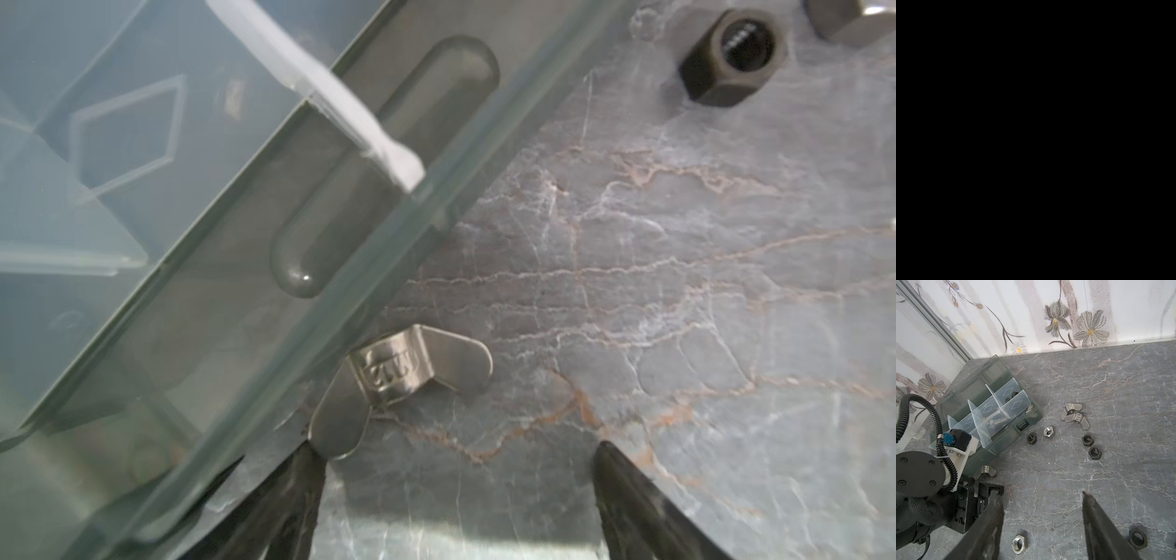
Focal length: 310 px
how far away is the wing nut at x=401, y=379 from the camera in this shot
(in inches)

3.5

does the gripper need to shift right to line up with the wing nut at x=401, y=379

no

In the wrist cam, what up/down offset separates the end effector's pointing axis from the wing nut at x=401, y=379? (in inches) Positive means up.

+0.9

